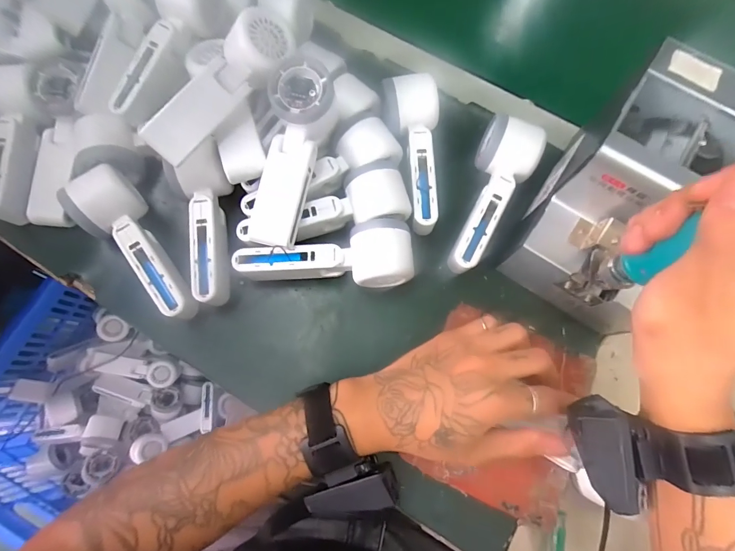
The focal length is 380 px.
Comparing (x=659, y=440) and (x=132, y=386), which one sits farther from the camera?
(x=132, y=386)

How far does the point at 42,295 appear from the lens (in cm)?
65.2

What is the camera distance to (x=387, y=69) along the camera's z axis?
440 millimetres

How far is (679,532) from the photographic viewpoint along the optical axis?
9.06 inches

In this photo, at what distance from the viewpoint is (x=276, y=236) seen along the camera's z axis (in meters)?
0.342

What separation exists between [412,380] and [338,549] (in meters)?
0.262

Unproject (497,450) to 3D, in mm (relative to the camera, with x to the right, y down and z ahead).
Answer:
(93, 126, 274)

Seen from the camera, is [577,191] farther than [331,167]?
No

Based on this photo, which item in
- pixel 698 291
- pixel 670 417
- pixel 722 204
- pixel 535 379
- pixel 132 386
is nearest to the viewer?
pixel 722 204

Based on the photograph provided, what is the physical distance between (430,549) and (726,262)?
16.94 inches

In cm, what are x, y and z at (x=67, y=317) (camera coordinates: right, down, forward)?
(-56.9, 8.0, 72.3)

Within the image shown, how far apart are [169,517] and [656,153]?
0.445 m

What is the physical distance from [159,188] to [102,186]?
0.055m

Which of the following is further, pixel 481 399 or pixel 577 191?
pixel 577 191

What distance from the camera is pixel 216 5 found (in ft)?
1.265

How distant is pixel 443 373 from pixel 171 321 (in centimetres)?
24.3

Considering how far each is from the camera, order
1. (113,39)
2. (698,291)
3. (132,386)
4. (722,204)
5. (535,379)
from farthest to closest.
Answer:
(132,386) > (113,39) > (535,379) > (698,291) > (722,204)

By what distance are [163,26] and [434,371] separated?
397mm

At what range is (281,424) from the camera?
0.286m

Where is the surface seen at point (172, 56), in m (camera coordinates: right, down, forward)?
(-0.189, -0.213, 0.371)

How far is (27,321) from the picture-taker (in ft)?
2.119

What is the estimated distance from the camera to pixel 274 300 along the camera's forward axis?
0.379 metres

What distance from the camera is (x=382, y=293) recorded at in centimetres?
38.7
